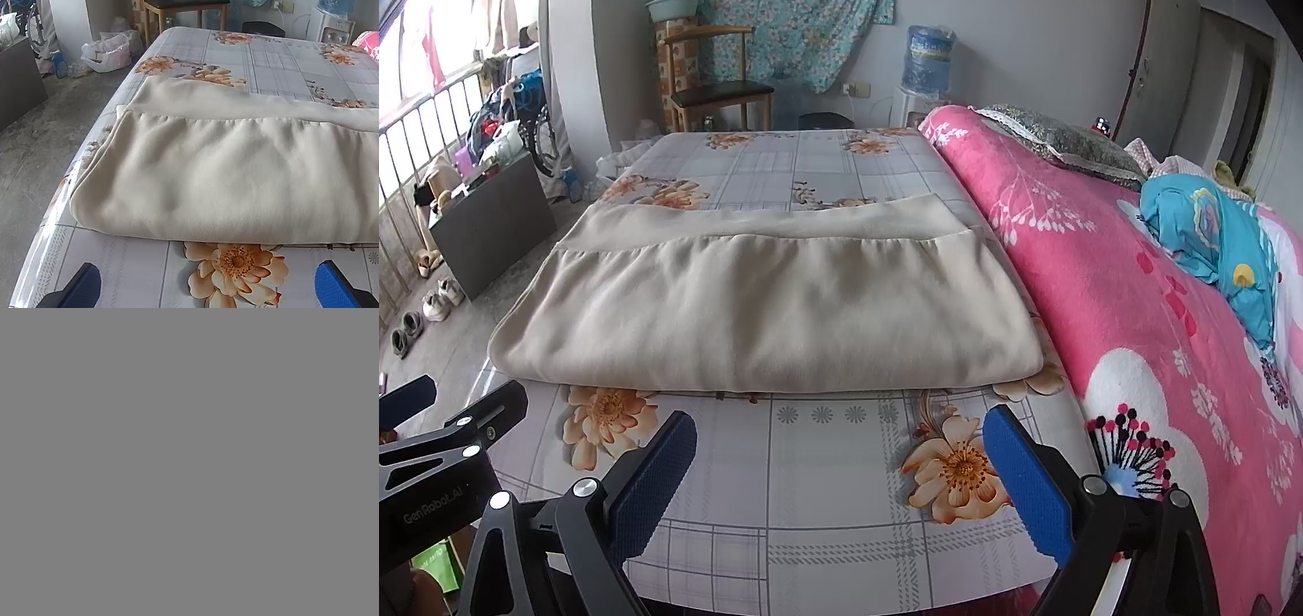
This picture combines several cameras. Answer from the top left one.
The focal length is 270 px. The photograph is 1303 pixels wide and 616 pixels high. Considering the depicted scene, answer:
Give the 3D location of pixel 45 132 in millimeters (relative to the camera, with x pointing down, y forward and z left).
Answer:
(-121, 1182, 703)

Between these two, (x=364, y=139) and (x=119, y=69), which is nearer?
(x=364, y=139)

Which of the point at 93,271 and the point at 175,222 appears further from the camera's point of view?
the point at 175,222

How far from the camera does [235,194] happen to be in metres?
0.241

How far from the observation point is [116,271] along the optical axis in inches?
8.75

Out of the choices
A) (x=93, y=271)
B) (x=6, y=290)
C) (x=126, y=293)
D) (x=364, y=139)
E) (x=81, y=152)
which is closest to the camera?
(x=93, y=271)

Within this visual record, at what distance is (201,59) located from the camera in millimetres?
544

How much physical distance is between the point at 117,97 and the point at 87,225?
0.856 ft

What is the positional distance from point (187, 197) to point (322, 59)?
54.3 cm

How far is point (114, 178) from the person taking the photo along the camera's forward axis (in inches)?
10.88

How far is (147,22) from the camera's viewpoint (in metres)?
1.660

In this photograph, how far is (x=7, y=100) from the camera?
119.5 centimetres

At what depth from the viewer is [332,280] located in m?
0.081

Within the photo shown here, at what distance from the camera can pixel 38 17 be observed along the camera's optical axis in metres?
1.600

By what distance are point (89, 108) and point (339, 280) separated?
1378 mm

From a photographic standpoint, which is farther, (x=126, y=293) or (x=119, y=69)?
(x=119, y=69)

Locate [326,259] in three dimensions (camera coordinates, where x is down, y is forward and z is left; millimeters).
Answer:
(99, 221, -132)

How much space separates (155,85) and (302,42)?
1.656 ft

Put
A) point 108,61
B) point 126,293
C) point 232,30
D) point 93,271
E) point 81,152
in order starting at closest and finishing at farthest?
point 93,271 → point 126,293 → point 81,152 → point 108,61 → point 232,30

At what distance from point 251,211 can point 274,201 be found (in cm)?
2.4

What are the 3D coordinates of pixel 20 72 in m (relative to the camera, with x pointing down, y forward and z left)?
(-0.461, 1.193, 0.896)

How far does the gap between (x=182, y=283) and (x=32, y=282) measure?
0.502 feet

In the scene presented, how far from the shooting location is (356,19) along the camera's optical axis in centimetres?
163.4
